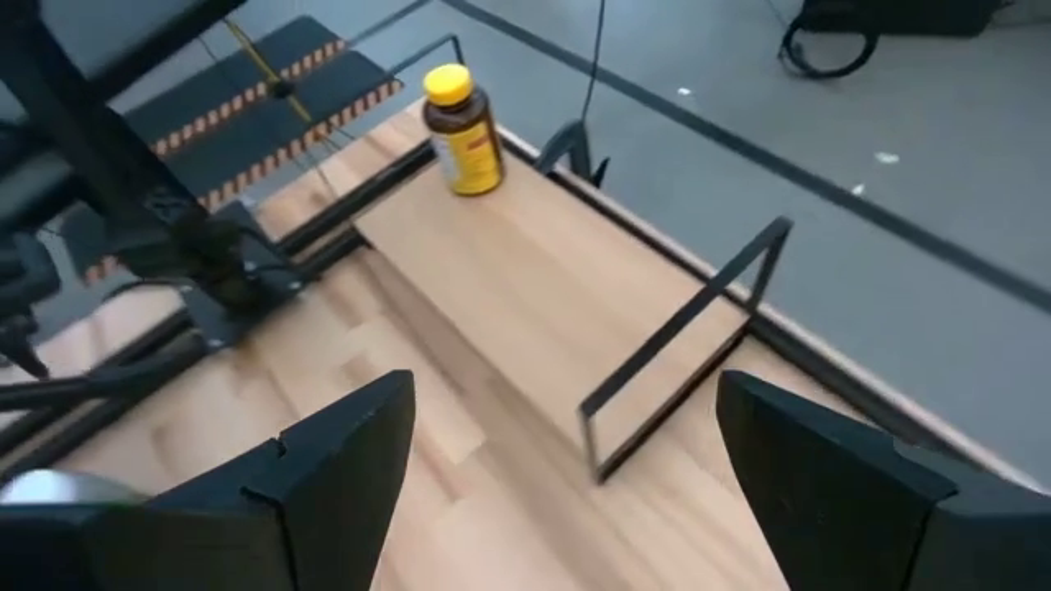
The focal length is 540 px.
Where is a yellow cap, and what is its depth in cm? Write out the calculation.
Position in the image: (447, 81)
Edges: (427, 92), (469, 78)
Size in the image = √((469 - 427)² + (92 - 78)²) = 44 px
Actual size ≈ 4.4 cm
Depth = focal length · actual size / size in the image = 540 · 4.4 / 44 = 54.0 cm
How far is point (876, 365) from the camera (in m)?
1.347
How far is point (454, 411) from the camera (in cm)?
53.5
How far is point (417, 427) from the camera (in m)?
0.531
